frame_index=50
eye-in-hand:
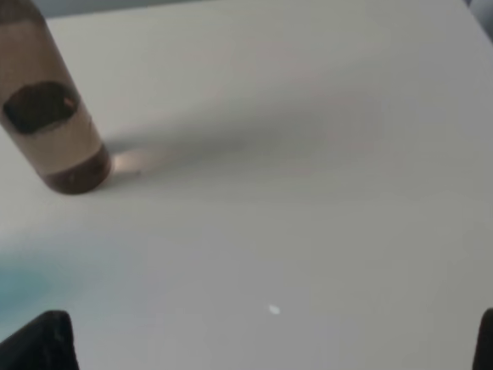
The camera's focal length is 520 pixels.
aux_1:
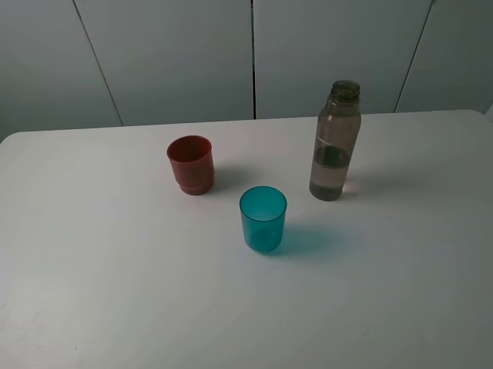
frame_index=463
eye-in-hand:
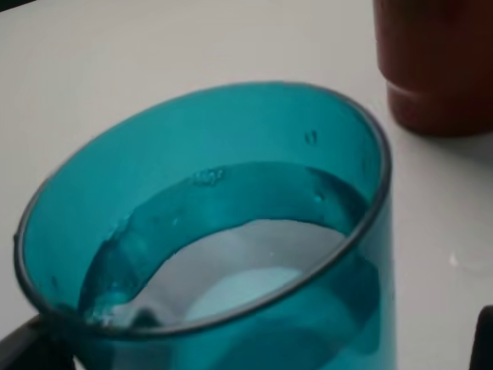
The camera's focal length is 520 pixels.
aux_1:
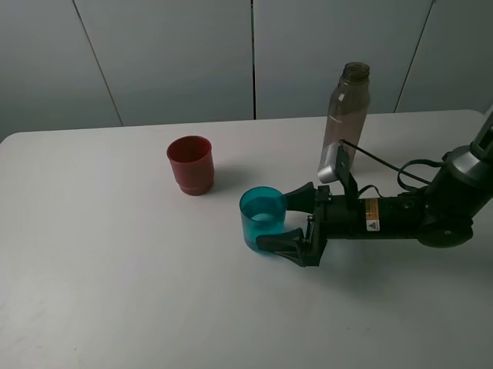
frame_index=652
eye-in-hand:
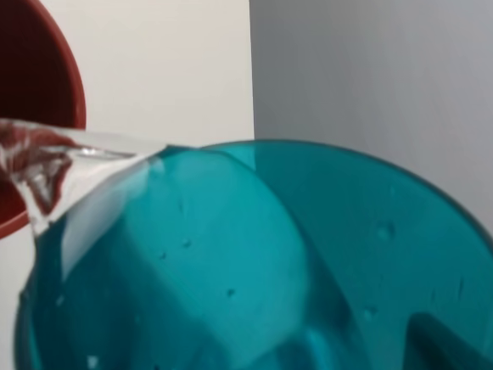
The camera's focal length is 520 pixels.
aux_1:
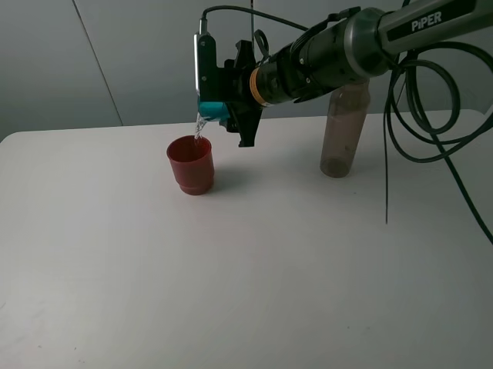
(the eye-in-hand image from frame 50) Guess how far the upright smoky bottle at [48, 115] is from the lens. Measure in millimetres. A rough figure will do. The camera sees the upright smoky bottle at [48, 115] at a depth of 360 mm.
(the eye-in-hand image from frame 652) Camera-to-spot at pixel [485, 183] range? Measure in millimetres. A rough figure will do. The photo places the spot at pixel [485, 183] at a depth of 343 mm.
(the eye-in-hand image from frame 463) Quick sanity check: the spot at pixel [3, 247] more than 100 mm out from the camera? yes
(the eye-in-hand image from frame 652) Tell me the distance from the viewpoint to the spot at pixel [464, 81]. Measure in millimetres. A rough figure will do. Along the camera's viewing axis, the spot at pixel [464, 81] is 357 mm out.
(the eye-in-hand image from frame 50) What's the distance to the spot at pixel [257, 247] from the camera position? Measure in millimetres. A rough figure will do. The scene depth at the spot at pixel [257, 247] is 391 mm.
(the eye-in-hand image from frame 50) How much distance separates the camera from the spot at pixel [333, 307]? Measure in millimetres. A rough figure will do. Along the camera's viewing axis, the spot at pixel [333, 307] is 360 mm out.
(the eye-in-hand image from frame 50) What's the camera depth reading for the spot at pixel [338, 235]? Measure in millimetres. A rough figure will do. The photo places the spot at pixel [338, 235] at a depth of 394 mm.
